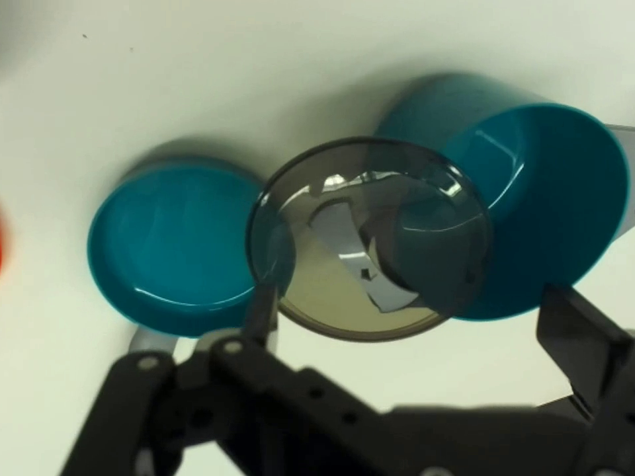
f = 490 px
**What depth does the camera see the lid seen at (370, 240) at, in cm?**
roughly 20.1 centimetres

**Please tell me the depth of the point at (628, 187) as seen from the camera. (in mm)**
roughly 229 millimetres

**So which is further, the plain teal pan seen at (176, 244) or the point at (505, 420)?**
the plain teal pan seen at (176, 244)

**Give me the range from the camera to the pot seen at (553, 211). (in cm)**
roughly 27.9 centimetres

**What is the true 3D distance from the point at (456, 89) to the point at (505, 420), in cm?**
roughly 18.6 centimetres

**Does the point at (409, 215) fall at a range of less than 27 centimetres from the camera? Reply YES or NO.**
YES

